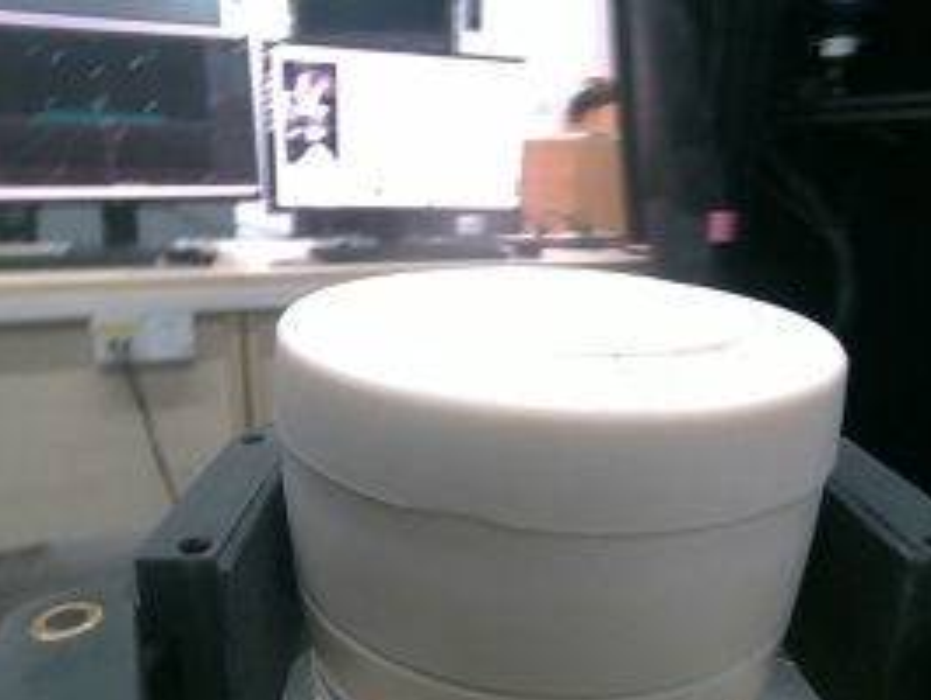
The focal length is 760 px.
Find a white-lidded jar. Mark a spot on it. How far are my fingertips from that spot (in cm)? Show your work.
Where the fingertips would meet: at (519, 471), depth: about 11.4 cm
White-lidded jar: at (561, 428), depth: about 5.9 cm
Ahead = object depth - fingertip depth = 5.9 - 11.4 = -5.5 cm
Right of the fingertips: about -0.1 cm
Down from the fingertips: about -0.7 cm
Distance = sqrt(ahead^2 + right^2 + down^2) = sqrt((-5.5)^2 + (-0.1)^2 + (-0.7)^2) = 5.5 cm
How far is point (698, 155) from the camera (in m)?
1.378
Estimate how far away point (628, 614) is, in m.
0.065
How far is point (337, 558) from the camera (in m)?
0.072
